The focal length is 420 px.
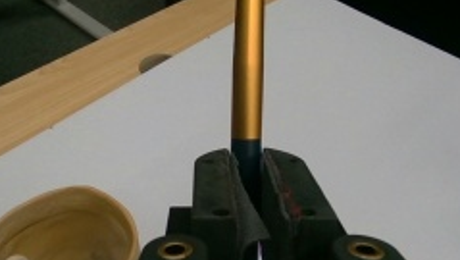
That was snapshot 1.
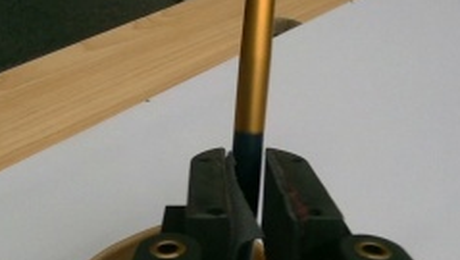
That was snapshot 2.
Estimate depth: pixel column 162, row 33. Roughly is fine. about 14 inches
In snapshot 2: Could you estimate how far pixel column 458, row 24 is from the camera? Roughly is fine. about 14 inches
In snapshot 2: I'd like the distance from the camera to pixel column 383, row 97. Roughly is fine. about 12 inches
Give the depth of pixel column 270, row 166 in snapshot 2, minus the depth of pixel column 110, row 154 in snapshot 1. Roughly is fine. -9 inches
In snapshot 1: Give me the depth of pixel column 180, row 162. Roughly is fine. about 13 inches
